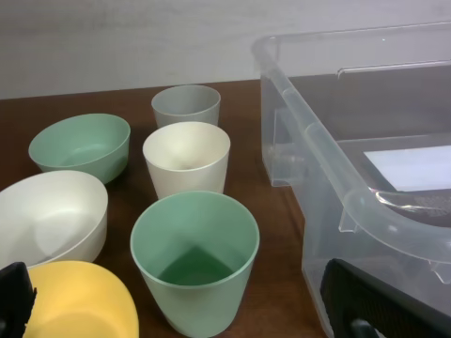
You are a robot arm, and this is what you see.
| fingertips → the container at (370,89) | 0.345m |
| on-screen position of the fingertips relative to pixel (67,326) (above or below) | above |
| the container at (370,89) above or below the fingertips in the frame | above |
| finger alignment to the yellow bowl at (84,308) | 0.073m to the left / 0.126m down |
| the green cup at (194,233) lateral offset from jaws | 0.011m to the right |
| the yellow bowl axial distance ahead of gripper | 0.091m |
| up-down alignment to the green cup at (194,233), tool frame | 0.074m down |
